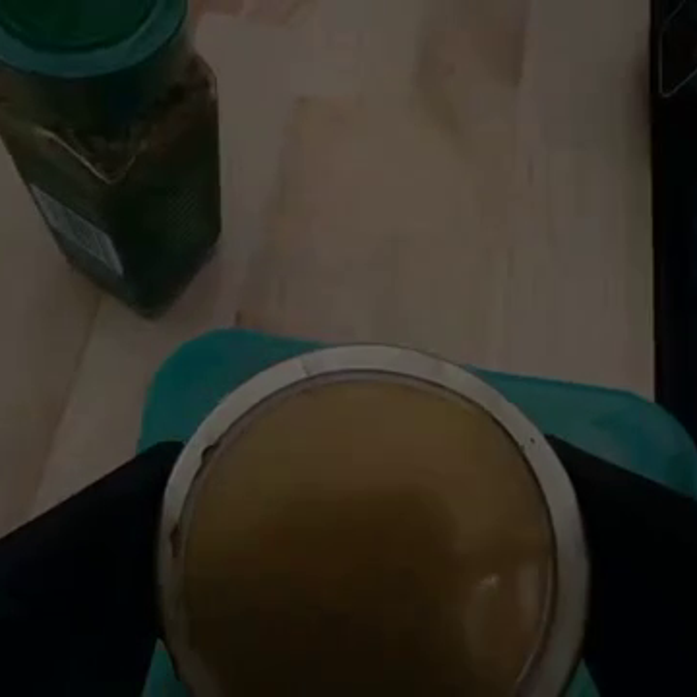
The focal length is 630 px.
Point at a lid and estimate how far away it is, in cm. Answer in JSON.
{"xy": [374, 560], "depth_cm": 8.0}
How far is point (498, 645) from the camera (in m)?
0.076
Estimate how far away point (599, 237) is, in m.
0.245
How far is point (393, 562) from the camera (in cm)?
7.9
